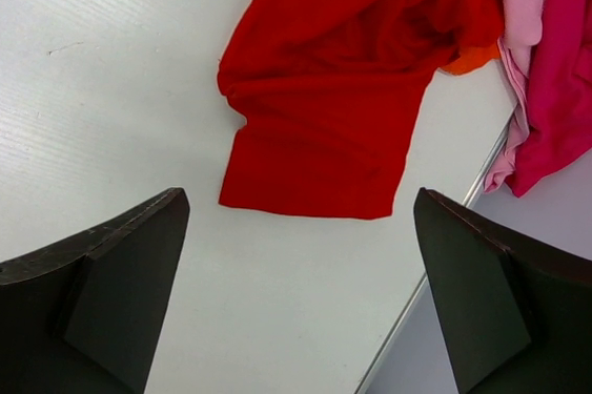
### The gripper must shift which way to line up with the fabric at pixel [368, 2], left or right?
Right.

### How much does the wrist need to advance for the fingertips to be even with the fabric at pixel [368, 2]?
0.181 meters.

